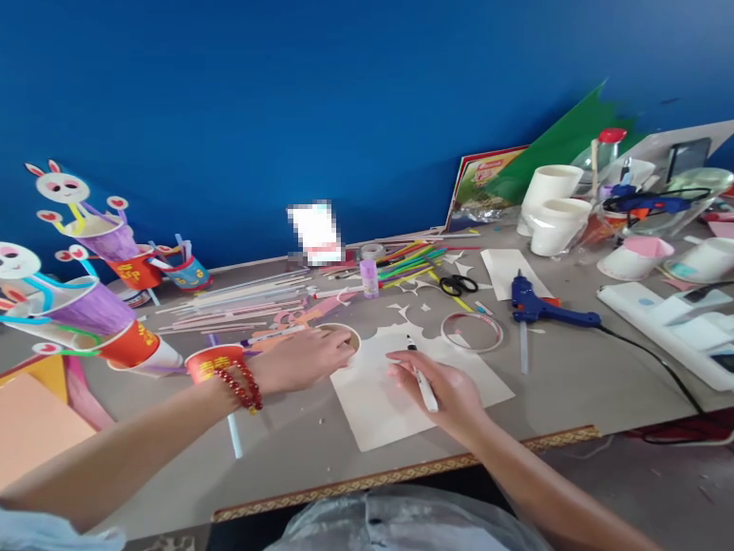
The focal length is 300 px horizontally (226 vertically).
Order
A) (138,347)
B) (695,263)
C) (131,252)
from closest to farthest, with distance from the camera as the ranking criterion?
(138,347)
(131,252)
(695,263)

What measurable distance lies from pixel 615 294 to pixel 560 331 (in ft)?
0.428

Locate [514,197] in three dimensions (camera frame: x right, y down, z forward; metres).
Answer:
(0.294, -0.209, 0.617)

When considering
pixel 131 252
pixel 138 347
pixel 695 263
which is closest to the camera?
pixel 138 347

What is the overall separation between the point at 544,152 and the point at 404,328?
1.530ft

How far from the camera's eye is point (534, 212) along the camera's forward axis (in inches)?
21.13

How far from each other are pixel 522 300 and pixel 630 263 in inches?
7.77

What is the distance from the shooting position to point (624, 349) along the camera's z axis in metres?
0.412

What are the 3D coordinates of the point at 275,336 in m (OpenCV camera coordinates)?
(-0.147, 0.128, 0.465)

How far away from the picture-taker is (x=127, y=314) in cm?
35.1

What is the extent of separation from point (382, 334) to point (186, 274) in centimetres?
36.9

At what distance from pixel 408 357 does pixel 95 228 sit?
50.6 centimetres

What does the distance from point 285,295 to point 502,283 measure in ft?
1.245

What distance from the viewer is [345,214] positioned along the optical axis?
2.031 ft

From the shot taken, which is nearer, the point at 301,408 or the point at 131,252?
the point at 301,408

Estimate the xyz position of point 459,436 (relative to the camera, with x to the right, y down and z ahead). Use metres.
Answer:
(0.095, 0.222, 0.322)

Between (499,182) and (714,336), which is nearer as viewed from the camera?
(714,336)

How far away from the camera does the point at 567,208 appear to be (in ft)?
1.614

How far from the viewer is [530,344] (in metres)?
0.437

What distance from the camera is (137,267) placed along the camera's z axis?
0.464 metres

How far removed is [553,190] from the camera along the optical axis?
0.516 metres

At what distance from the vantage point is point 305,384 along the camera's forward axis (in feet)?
1.045

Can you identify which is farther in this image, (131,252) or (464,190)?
(464,190)
